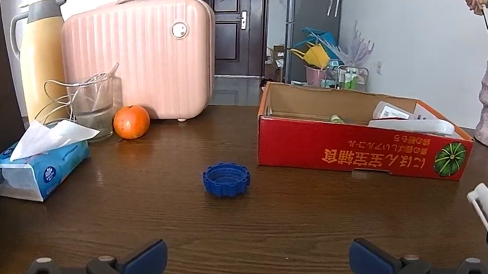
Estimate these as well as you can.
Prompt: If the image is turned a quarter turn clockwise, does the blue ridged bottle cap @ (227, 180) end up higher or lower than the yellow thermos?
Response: lower

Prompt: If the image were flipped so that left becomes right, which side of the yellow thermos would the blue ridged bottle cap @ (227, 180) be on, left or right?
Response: left

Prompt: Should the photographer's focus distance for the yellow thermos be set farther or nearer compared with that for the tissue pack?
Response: farther

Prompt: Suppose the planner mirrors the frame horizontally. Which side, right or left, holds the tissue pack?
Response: right

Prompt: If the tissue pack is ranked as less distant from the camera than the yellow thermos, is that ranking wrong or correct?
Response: correct

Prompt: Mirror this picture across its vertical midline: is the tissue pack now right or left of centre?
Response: right

